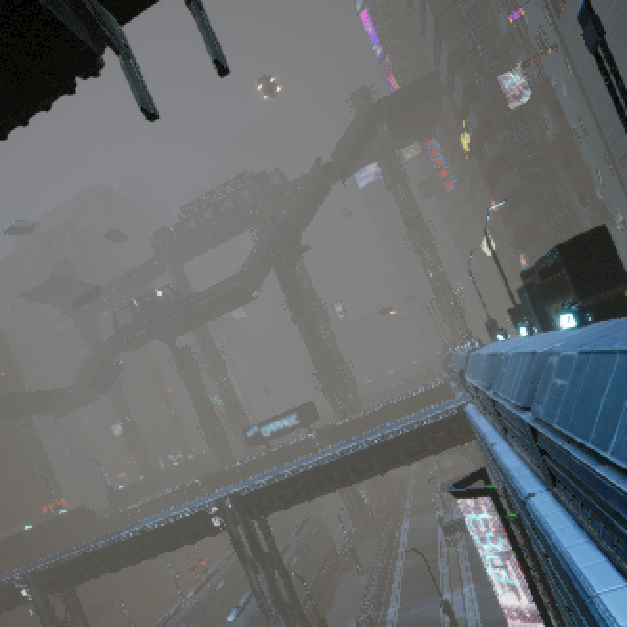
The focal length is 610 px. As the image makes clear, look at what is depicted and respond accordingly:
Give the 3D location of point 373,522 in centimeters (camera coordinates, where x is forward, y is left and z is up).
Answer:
(6283, -625, -2229)

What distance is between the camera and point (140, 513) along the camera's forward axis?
206ft

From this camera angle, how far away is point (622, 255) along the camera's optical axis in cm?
4295

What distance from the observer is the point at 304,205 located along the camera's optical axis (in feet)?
218

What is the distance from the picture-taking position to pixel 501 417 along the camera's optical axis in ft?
47.9

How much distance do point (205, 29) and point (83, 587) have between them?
58.9m

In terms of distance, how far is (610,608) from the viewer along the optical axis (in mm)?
5522

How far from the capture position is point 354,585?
4622cm

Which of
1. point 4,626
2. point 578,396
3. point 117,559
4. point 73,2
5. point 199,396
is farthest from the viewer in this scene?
point 199,396

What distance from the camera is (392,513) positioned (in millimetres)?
63618

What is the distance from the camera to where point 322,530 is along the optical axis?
54.7m

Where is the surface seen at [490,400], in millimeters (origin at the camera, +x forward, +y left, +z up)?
(15468, -4263, -2251)

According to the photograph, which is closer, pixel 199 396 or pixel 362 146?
pixel 362 146

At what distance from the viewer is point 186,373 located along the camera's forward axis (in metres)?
73.4

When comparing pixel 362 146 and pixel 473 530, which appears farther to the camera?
pixel 362 146

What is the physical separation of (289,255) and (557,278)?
173 ft

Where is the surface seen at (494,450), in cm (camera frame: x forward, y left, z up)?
(1535, -440, -347)

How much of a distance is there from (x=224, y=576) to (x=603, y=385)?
1916 inches

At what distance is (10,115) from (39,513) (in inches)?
2868

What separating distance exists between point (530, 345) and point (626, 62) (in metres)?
21.3

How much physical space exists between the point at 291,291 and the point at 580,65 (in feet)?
137

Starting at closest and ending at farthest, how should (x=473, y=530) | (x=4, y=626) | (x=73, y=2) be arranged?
(x=73, y=2) → (x=473, y=530) → (x=4, y=626)
